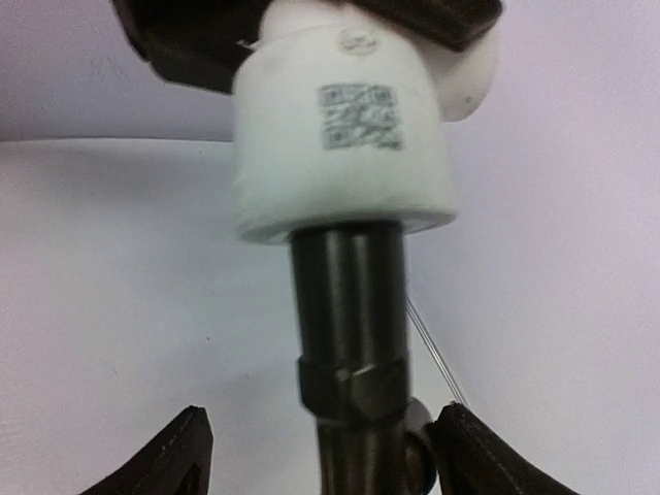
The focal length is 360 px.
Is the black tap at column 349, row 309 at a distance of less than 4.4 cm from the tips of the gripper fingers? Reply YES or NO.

NO

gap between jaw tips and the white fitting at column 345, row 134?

3.3 in

